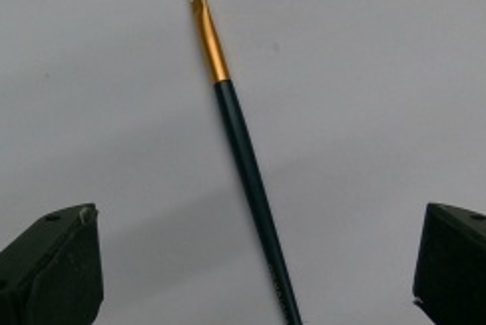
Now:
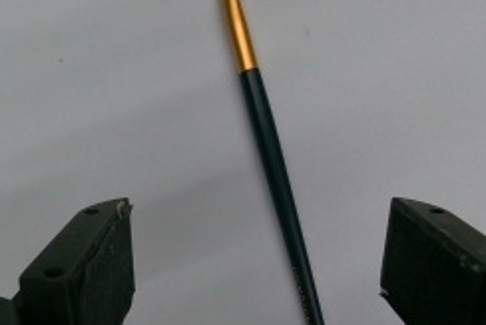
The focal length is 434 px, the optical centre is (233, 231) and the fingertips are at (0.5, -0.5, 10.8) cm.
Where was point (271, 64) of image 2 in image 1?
[243, 77]
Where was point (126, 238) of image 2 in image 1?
[92, 245]
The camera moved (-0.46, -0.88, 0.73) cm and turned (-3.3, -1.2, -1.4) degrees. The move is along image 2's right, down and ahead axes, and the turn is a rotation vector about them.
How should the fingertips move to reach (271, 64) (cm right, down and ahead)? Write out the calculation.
Match in image 1: (243, 77)
Lens distortion: small
Without the rotation = (243, 77) rotated by (3.3, 1.2, 1.4) degrees = (257, 49)
Shift in y = 49 - 64 = -15 px
Pixels from centre = 49 - 231 = -182 px
Depth = (focal length * move down - pixels from centre * move ahead) / shift = (434 * (-0.88) - (-182) * 0.73) / (-15) = (-381.92 - (-132.86)) / (-15) = -249.06 / (-15) = 16.6 cm
Right of the camera = (x - centre x) * depth / focal length = (271 - 233) * 16.6 / 434 = 1.5 cm
Down from the camera = (y - centre y) * depth / focal length = (64 - 231) * 16.6 / 434 = -6.4 cm
From the fingertips = (right, down, depth) - fingertips = (1.5, -6.4, 16.6) - (0.5, -0.5, 10.8) = (1.0, -5.9, 5.8) cm
Would the fingertips close on that exact spot? no
